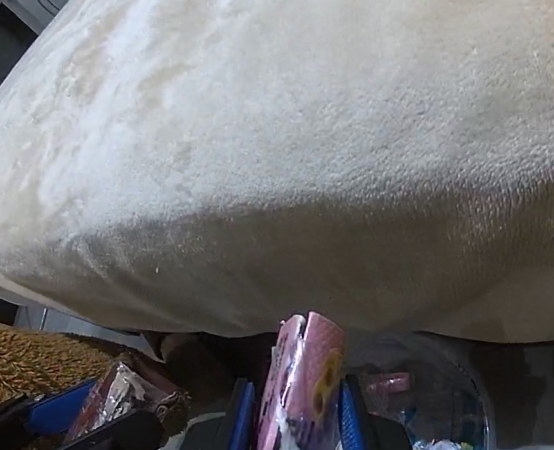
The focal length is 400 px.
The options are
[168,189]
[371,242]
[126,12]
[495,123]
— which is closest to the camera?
[495,123]

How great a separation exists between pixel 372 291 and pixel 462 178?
0.268ft

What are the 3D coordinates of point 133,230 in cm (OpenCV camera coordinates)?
(-6.9, 0.1, 18.3)

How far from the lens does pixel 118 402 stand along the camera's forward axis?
0.133m

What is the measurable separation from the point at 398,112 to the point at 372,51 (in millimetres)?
26

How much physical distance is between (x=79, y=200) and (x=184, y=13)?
12.0 cm

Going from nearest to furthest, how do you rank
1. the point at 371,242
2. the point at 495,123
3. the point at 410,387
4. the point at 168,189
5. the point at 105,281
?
the point at 495,123 → the point at 371,242 → the point at 168,189 → the point at 105,281 → the point at 410,387

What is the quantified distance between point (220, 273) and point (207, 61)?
10.3 cm

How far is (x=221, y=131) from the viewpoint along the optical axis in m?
0.153

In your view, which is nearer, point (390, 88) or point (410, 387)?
point (390, 88)

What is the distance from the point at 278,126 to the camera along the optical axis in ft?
0.456

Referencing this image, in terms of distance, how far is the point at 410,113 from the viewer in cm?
11.5

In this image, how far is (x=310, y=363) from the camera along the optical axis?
0.096 metres

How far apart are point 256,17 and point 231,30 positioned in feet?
0.046

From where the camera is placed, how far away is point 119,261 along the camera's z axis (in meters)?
0.207

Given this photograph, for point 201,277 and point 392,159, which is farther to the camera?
point 201,277

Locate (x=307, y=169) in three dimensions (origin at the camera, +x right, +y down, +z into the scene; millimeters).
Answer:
(10, -19, 134)

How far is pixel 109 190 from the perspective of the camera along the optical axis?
18.7cm

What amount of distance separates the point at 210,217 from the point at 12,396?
232 millimetres

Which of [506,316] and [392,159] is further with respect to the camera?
[506,316]

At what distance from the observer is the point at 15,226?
244 mm

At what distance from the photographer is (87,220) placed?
19.7 cm

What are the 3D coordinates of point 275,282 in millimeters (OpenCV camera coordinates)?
(-1, 28, 190)
